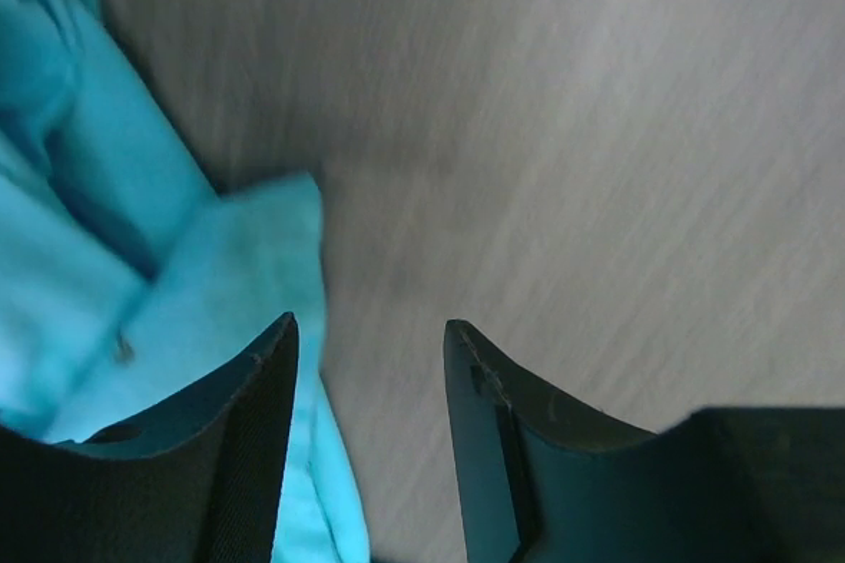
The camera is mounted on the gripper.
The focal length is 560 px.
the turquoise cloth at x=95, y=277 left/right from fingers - Left by 0.082 m
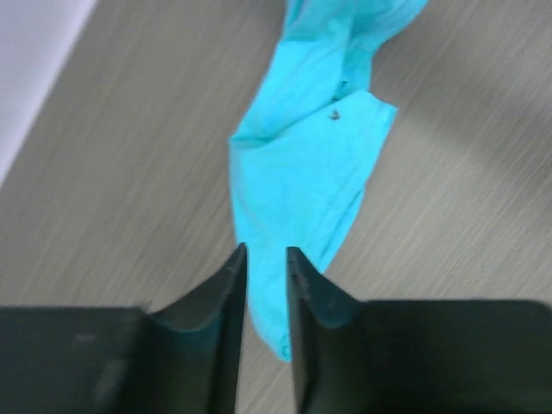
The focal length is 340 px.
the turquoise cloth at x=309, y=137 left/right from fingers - Right by 0.040 m
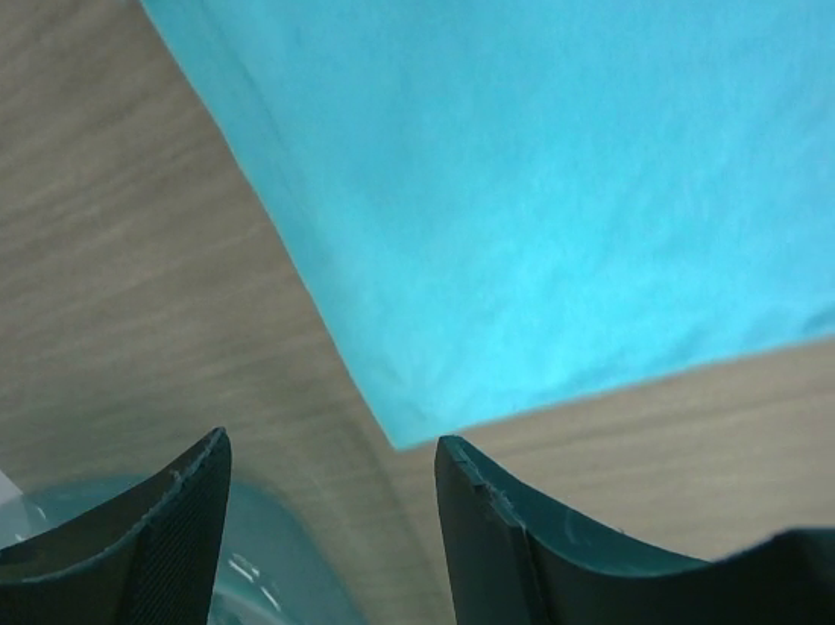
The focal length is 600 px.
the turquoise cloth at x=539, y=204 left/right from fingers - Right by 0.064 m
